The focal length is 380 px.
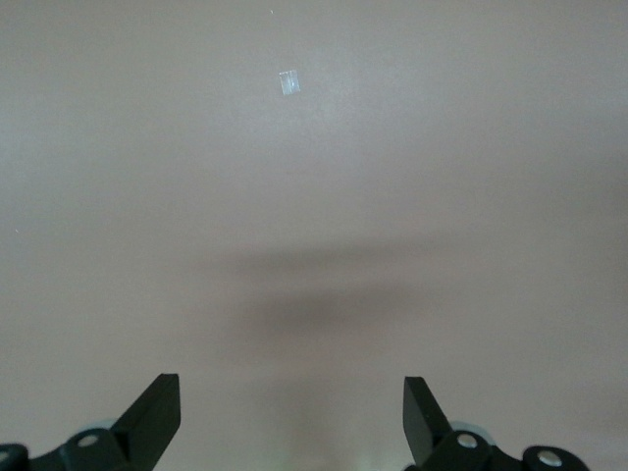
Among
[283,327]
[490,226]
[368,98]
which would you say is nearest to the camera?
[368,98]

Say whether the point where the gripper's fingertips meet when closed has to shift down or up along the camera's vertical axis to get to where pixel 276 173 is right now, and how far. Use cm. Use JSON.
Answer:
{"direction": "up", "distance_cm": 15.9}

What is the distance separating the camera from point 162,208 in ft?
1.88

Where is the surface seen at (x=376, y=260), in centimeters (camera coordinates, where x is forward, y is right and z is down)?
(58.0, 9.0, 3.2)

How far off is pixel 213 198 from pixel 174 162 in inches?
3.03

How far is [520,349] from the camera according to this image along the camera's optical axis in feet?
1.97

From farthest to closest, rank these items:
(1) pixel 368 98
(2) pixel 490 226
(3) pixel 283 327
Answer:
(3) pixel 283 327, (2) pixel 490 226, (1) pixel 368 98

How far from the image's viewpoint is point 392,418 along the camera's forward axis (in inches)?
25.00

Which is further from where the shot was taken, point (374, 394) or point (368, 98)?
point (374, 394)

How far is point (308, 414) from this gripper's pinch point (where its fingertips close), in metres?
0.53

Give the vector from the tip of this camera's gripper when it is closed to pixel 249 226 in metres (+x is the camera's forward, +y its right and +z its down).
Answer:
(0.411, -0.091, -0.083)

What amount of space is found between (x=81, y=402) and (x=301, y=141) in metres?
0.59

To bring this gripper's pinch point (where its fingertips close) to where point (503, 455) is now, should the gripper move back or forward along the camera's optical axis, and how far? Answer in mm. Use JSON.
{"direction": "back", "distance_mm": 58}

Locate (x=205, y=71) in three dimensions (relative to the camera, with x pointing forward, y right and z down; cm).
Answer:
(52.7, -15.5, -23.5)

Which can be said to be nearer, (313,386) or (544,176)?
(544,176)

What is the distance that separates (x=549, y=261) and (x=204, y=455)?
0.66m

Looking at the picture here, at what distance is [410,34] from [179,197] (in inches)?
15.71

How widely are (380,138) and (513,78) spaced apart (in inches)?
7.70

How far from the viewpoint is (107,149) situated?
1.824ft

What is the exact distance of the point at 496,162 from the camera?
0.54 m

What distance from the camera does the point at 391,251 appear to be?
576mm

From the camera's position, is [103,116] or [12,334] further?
[12,334]

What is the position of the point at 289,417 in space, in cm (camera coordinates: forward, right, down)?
(64.4, -4.6, 30.2)

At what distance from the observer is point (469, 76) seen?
0.52 m

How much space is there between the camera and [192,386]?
2.098ft

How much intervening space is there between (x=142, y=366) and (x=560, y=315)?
0.68 m

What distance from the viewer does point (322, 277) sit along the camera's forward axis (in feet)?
1.93
